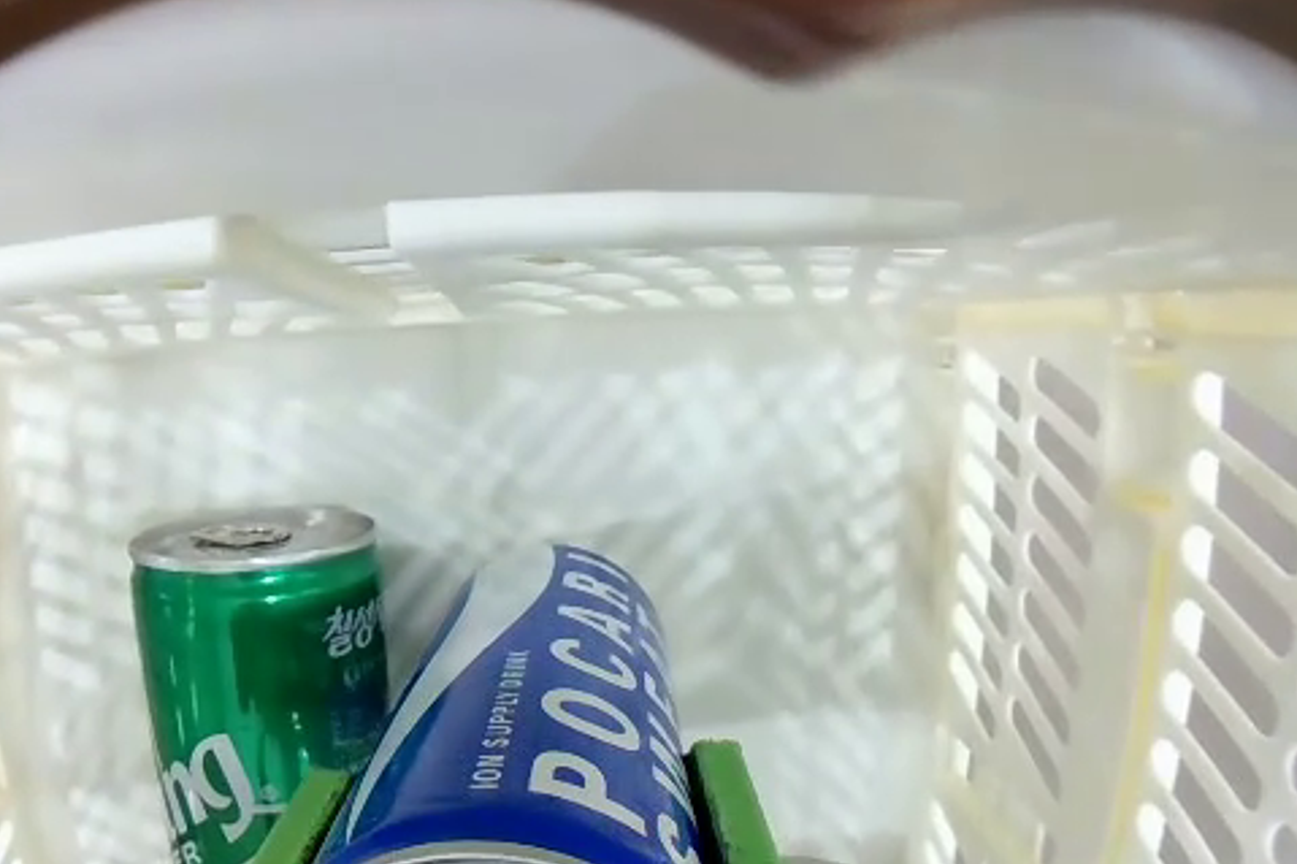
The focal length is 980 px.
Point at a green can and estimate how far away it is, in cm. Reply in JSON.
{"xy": [261, 681], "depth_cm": 18.1}
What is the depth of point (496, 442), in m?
0.218
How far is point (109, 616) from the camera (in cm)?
22.7
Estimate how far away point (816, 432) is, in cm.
21.8
